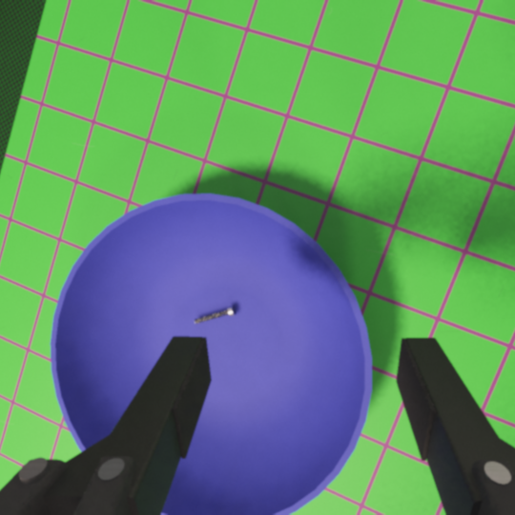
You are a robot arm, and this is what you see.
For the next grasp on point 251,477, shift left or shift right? left
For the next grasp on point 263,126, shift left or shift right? left
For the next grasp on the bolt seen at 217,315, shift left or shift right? left
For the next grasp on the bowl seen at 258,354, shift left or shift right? left
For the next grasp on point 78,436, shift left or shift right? left
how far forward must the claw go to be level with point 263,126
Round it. ~12 cm
